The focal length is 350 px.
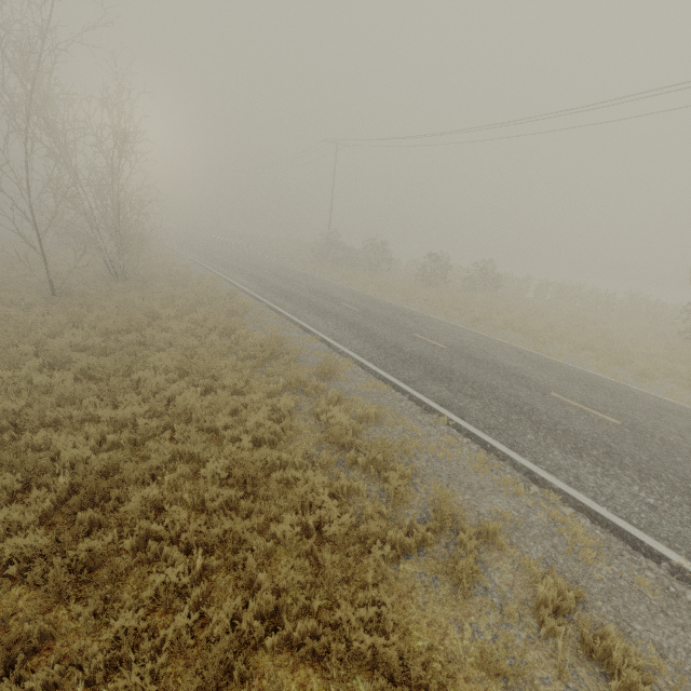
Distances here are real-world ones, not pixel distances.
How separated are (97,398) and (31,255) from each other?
26262 mm

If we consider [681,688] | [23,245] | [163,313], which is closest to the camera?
[681,688]

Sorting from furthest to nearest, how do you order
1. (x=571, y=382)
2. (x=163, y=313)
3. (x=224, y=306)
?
1. (x=224, y=306)
2. (x=163, y=313)
3. (x=571, y=382)

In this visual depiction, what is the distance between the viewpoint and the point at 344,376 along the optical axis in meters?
10.9

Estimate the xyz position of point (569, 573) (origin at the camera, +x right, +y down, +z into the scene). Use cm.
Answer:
(327, 333, 504)

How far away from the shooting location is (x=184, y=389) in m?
9.02

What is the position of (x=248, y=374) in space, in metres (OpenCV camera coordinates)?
(-2.83, 0.84, 10.13)

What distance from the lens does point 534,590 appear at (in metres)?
4.77

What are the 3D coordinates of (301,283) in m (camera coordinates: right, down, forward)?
(-3.03, -4.30, 23.94)

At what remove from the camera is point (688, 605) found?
474 centimetres

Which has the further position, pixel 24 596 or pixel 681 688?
pixel 24 596

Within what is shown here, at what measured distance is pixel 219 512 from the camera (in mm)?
5395

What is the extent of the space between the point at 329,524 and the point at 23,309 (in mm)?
17105

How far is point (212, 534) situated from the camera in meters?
5.03

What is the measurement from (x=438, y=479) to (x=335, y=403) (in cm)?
324

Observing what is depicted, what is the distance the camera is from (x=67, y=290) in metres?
16.8

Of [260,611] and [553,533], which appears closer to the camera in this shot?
[260,611]

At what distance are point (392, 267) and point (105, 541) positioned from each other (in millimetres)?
33236

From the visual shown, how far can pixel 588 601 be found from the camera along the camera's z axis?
468 centimetres

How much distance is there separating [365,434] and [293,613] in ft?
13.3

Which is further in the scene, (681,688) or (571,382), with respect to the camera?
(571,382)

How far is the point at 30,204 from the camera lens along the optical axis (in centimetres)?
1480
